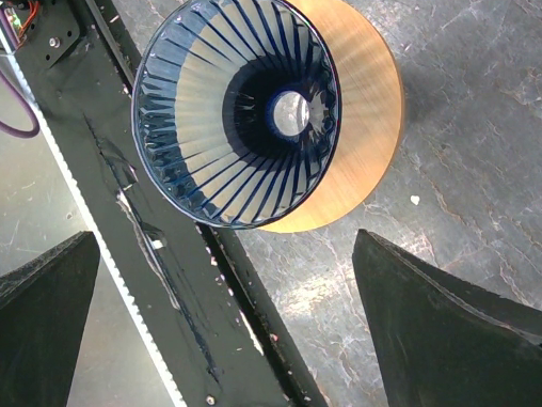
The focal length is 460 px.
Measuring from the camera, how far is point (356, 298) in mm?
383

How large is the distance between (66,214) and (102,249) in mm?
64

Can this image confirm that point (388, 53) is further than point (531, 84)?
No

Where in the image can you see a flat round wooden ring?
(370, 112)

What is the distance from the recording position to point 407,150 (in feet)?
1.14

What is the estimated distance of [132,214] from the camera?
458 millimetres

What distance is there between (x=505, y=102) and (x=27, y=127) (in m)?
0.47

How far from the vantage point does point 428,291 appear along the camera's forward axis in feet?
0.32

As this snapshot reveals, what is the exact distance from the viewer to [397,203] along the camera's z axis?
0.36m

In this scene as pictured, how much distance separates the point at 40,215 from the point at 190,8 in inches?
16.49

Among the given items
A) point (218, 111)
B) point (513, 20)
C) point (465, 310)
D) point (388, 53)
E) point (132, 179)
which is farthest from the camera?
point (132, 179)

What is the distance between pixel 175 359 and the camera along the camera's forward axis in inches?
18.31

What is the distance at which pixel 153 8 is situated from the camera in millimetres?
416

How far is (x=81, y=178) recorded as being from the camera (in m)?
0.48

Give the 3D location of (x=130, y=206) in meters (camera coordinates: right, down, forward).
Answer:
(-0.143, 0.003, 0.459)

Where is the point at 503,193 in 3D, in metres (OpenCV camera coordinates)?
(0.158, -0.007, 0.329)

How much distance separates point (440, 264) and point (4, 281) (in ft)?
1.03

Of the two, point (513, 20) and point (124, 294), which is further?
point (124, 294)
